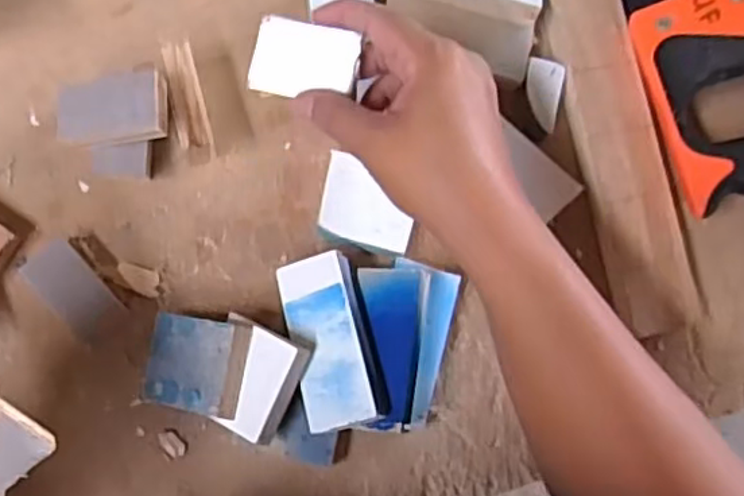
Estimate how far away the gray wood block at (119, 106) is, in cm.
43.1
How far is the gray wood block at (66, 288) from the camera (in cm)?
44.7
